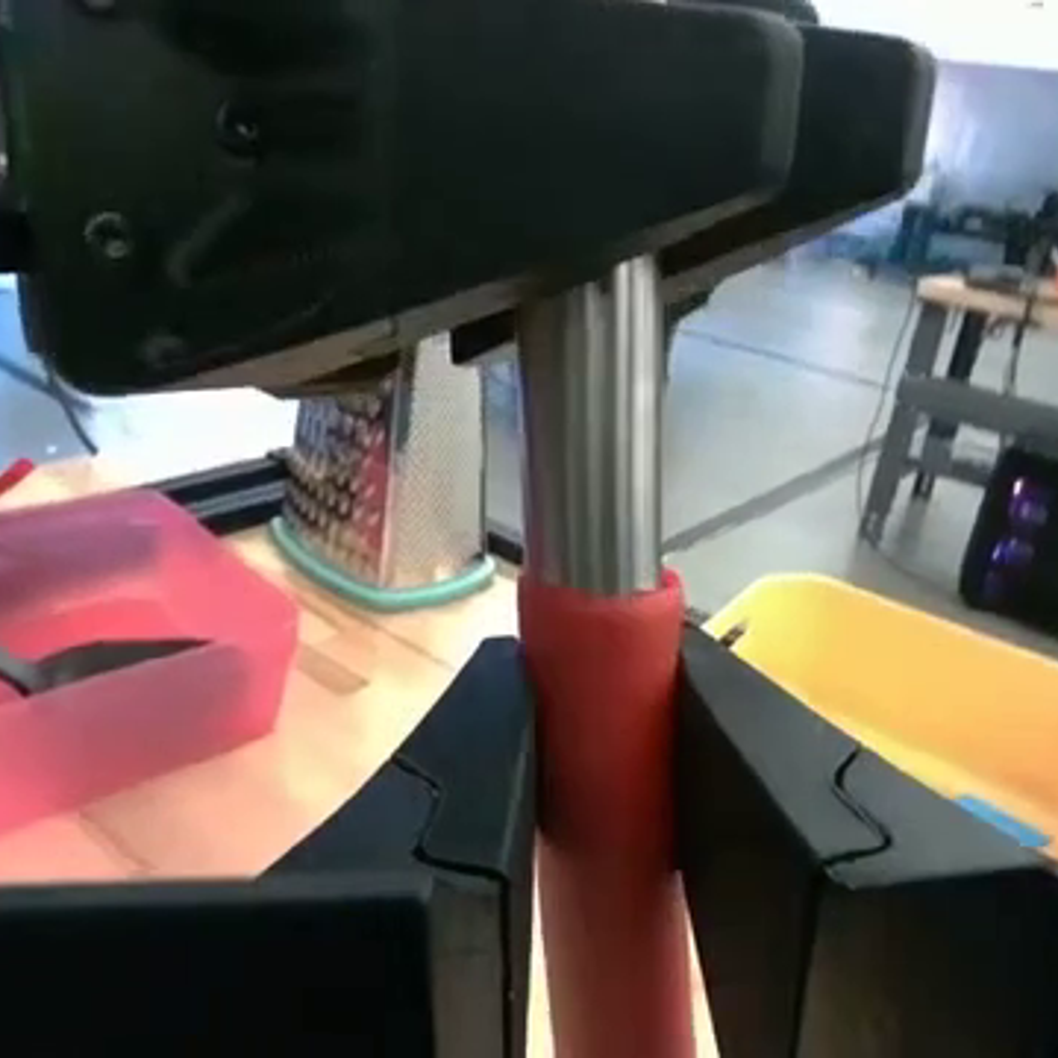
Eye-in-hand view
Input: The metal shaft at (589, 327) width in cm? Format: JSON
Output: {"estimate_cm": 1.3}
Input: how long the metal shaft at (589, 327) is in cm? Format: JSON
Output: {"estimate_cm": 2.8}
